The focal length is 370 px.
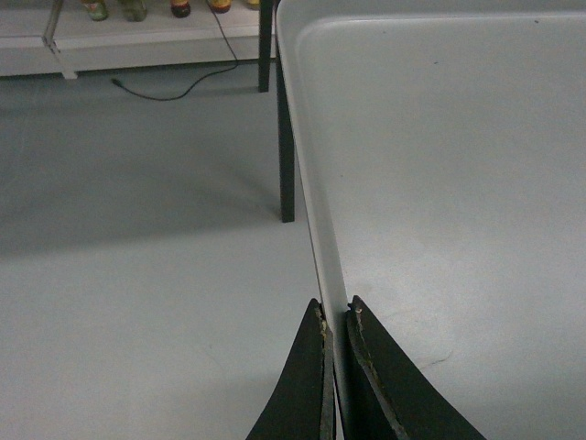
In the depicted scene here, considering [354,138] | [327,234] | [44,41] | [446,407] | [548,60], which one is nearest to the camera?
[446,407]

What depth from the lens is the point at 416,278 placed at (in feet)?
0.362

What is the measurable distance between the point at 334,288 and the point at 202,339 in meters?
0.869

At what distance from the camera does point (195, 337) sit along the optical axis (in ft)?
2.943

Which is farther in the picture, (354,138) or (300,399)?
(354,138)

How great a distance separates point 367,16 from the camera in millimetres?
172

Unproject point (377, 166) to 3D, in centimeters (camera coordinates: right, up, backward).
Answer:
(2.9, 2.1, -13.2)

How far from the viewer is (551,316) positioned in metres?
0.107

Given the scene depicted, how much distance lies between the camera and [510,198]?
0.126 m

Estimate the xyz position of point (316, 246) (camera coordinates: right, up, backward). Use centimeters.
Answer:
(0.6, -0.6, -10.9)

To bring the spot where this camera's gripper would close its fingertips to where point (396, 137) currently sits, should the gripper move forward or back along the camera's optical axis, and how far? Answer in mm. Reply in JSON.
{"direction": "forward", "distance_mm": 38}

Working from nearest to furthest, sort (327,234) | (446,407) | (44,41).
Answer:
(446,407)
(327,234)
(44,41)

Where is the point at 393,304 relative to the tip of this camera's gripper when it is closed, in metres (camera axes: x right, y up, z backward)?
(0.019, 0.000, -0.006)

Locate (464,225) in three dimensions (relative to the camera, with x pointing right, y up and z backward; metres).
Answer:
(0.054, 0.000, -0.119)

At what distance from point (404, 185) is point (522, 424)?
77 millimetres

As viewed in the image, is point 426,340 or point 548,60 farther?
point 548,60

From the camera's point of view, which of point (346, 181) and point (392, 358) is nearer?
point (392, 358)

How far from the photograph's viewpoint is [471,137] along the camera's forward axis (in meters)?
0.139

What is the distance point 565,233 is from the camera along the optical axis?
0.394 ft

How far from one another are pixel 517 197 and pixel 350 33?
0.103m

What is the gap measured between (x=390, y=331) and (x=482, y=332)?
0.027 meters

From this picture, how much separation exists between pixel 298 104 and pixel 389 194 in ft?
0.164

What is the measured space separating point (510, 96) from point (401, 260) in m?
0.094

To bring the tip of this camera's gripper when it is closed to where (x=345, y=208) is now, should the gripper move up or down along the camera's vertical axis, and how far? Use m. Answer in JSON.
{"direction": "up", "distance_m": 0.028}

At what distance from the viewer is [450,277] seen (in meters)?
0.111

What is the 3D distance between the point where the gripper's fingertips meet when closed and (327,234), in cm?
2.5

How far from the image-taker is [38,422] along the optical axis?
2.603 feet
